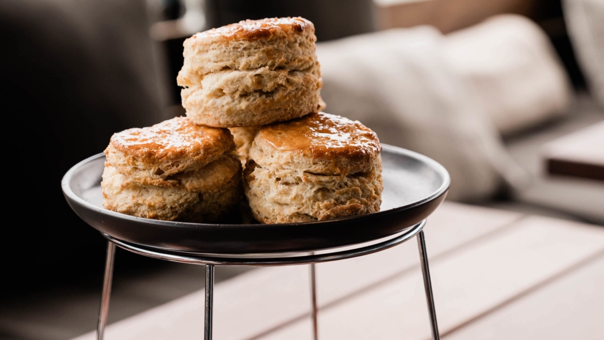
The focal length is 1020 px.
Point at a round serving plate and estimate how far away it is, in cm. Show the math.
Location: (226, 238)
Edge pixels: (84, 220), (444, 197)
Apparent size = √((444 - 84)² + (220 - 197)²) = 361 px
Real size ≈ 18.6 cm
Distance from the camera = focal length · real size / apparent size = 1020 · 18.6 / 361 = 52.6 cm
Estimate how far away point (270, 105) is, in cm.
58.5
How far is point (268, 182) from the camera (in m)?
0.568
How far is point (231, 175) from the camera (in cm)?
58.1
